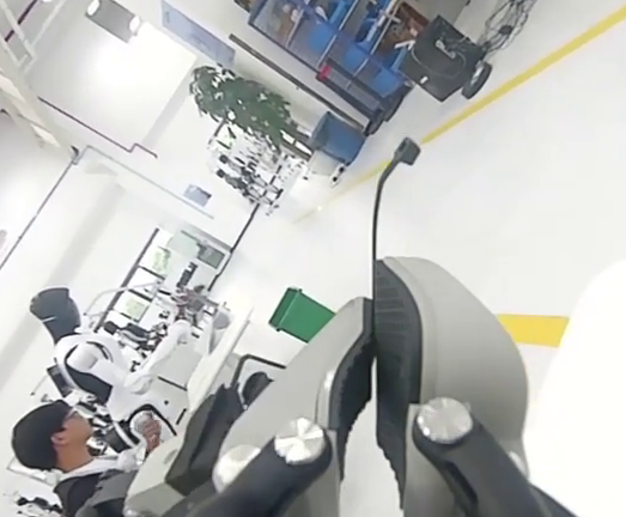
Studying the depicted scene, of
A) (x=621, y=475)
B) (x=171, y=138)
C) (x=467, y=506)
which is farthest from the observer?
(x=171, y=138)

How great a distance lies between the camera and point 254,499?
0.08 metres

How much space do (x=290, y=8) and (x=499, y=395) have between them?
4843mm

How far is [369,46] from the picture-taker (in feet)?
14.62

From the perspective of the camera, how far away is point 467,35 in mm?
4008

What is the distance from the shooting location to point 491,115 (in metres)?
2.96

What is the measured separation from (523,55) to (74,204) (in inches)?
214.55

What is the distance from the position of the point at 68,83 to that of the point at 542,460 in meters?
7.20

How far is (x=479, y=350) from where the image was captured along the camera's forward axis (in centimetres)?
9.6

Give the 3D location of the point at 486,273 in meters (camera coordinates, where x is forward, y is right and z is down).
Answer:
(2.082, 0.710, 0.067)

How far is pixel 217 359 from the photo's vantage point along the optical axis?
2.69 metres

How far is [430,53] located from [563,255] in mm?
2370

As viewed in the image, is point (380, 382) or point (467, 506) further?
point (380, 382)

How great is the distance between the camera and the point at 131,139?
670.6 centimetres

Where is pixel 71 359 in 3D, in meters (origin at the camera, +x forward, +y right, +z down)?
(2.566, -1.090, 0.479)

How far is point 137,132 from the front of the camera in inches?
263.88

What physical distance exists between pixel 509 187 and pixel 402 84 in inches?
107.81

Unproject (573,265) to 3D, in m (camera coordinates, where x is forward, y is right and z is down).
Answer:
(1.622, 0.844, 0.025)

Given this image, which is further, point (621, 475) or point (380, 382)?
point (621, 475)

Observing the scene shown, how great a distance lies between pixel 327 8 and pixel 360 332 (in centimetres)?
484.1

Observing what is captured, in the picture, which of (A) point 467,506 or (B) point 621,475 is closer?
(A) point 467,506

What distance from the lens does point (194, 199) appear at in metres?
6.76

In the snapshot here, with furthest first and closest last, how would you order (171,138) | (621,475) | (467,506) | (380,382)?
(171,138)
(621,475)
(380,382)
(467,506)
